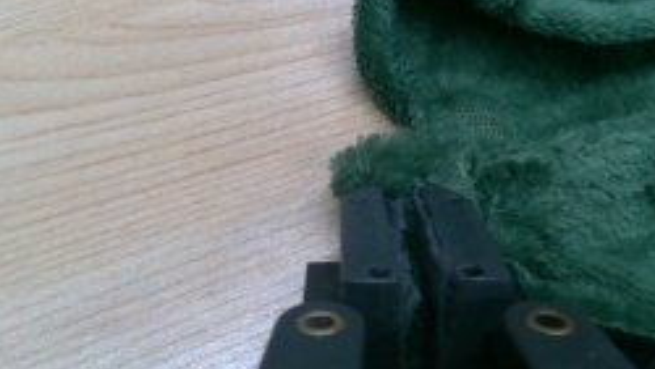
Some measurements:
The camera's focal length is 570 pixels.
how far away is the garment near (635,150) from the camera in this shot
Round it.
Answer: Somewhere near 10 cm.
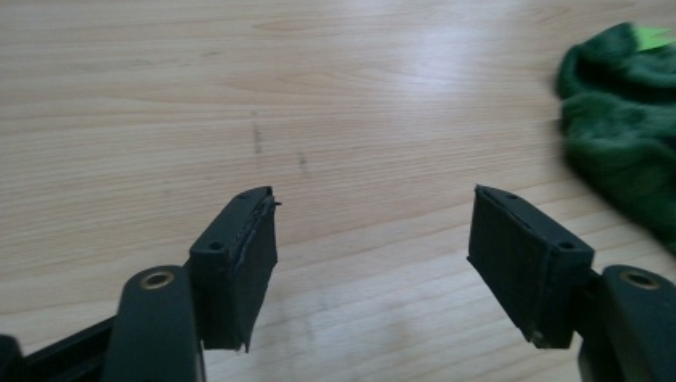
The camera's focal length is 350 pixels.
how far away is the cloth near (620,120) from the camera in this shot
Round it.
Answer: Somewhere near 19 cm.
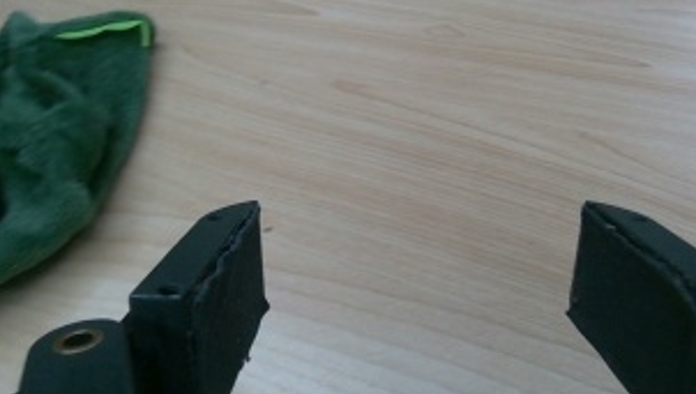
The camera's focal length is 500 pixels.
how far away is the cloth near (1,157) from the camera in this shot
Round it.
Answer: Somewhere near 20 cm.
